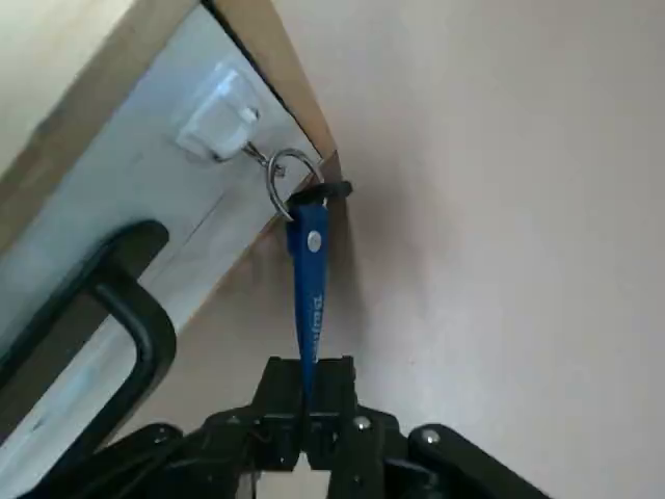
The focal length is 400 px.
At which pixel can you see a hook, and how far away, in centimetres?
(258, 157), 15 cm
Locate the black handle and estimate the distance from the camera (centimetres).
(150, 321), 12 cm
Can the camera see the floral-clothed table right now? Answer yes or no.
no
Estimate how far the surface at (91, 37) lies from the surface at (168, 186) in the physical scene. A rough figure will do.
5 cm
